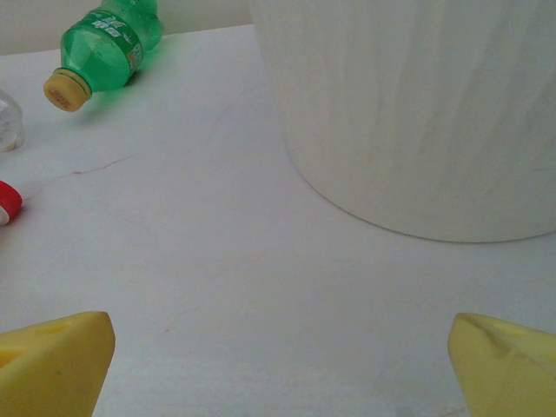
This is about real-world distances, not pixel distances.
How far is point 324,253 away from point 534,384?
0.124 m

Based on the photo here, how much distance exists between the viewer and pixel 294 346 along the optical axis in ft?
0.519

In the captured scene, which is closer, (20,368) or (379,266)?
(20,368)

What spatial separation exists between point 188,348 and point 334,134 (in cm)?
12.7

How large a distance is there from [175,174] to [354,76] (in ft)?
0.506

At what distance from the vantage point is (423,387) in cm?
13.9

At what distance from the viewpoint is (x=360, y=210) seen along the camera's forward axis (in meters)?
0.195

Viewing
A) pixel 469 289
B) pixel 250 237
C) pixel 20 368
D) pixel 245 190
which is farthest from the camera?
pixel 245 190

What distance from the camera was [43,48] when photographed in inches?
17.63

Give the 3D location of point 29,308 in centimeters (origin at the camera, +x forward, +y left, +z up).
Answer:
(19.4, 14.1, -5.8)

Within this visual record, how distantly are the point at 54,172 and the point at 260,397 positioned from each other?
239 mm

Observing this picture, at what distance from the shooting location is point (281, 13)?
0.472 feet

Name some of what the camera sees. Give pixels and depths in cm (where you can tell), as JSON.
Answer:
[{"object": "red cap", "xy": [7, 202]}, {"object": "pale table", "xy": [218, 261], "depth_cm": 19.4}]

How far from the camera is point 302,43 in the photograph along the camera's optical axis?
14.4 centimetres

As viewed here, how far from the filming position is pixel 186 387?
0.154 m

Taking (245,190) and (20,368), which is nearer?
(20,368)

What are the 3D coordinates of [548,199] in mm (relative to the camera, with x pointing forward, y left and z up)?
(157, -127, 4)

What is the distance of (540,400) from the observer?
6.3 cm
